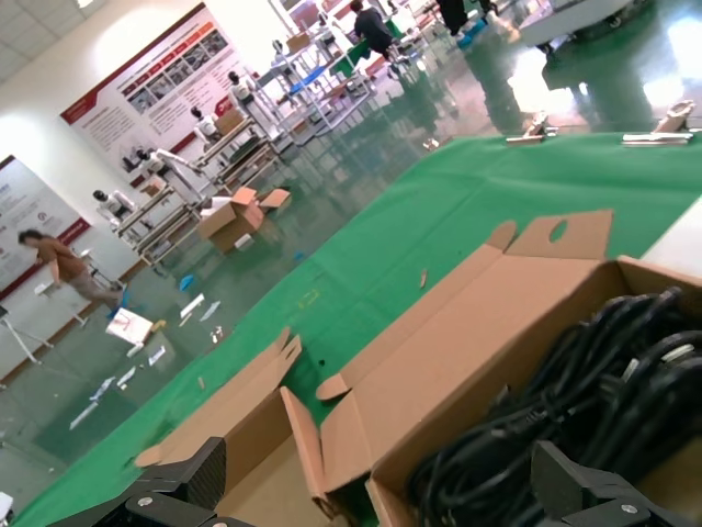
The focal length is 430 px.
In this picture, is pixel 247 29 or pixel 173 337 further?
pixel 247 29

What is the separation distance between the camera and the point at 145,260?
21.516ft

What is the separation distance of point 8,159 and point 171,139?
7.481 feet

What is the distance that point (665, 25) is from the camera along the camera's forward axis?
245.6 centimetres

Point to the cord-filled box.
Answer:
(517, 362)

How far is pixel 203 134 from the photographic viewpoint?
6798 millimetres

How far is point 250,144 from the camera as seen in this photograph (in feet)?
22.18

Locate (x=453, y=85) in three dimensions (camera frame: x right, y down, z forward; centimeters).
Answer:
(103.0, -186.1, 439.6)

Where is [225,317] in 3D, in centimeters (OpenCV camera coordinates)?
(-96.3, 38.8, 323.6)

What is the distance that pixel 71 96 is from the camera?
20.793 feet

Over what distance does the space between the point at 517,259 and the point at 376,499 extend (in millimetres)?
275

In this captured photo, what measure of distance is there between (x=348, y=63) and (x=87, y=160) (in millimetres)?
4281

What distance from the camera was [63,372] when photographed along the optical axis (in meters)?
5.16

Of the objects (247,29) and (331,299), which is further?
(247,29)

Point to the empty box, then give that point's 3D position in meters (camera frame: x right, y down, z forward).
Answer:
(237, 423), at (-0.130, 0.176, 0.481)

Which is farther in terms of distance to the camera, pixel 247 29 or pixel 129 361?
pixel 247 29

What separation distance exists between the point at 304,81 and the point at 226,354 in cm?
639.5

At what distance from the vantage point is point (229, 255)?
4.57 metres

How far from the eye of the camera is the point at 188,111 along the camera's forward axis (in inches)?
267.88
